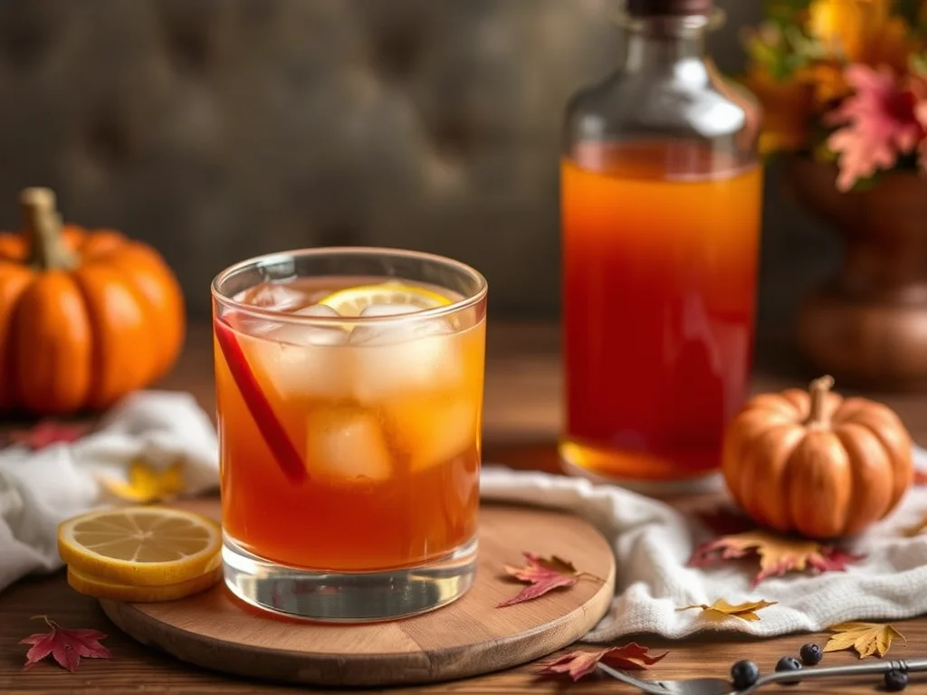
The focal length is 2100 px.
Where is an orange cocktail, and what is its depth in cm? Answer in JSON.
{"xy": [350, 430], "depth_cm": 65.0}
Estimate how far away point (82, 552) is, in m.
0.672
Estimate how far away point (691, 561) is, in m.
0.724
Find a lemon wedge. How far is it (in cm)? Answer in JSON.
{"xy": [141, 546], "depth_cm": 68.6}
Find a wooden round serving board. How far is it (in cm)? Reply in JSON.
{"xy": [402, 640], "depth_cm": 64.5}
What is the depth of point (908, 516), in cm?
76.4
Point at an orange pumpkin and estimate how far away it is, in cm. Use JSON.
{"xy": [817, 461], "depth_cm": 72.6}
